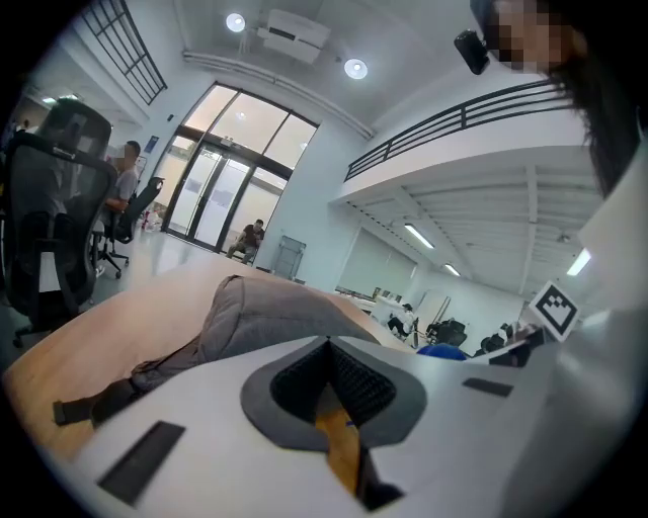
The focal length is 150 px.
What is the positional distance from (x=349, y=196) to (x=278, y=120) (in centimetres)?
321.2

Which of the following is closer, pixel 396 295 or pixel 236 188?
pixel 236 188

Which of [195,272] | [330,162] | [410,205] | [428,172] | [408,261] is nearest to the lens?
[195,272]

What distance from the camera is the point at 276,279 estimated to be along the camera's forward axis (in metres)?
0.90

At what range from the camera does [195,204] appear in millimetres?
3030

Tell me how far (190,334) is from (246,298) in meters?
0.17

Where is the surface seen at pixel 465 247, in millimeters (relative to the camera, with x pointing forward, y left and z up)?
(3136, -3585, 343)

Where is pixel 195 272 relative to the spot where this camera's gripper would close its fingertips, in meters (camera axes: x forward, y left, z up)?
(0.367, 0.501, 0.008)

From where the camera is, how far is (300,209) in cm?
379.4

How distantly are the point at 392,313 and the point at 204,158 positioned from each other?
22.152 feet

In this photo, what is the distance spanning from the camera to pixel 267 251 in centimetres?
364.5

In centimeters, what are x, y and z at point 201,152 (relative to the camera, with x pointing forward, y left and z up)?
(282.5, 322.5, 283.0)

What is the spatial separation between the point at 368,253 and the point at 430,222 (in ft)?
7.25

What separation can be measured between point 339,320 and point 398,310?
461.8cm

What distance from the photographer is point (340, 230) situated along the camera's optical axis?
427.8 cm

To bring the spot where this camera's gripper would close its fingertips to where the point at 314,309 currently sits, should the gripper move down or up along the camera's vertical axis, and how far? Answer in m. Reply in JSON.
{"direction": "down", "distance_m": 0.031}

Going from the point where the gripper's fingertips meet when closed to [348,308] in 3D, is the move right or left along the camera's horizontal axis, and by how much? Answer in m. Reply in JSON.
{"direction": "right", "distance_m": 0.139}

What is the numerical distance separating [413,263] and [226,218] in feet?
21.41

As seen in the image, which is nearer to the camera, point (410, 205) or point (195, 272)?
point (195, 272)

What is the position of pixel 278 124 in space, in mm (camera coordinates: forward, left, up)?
(3401, 1336, 3867)

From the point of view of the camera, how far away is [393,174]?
6.542 feet

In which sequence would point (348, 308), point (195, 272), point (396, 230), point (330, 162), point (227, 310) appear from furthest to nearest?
1. point (396, 230)
2. point (330, 162)
3. point (348, 308)
4. point (195, 272)
5. point (227, 310)

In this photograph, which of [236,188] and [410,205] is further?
[236,188]

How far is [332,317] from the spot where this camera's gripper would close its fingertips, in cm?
15.7

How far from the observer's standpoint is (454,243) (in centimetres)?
329.8

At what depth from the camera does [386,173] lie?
2.15 metres

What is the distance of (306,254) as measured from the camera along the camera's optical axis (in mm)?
4016
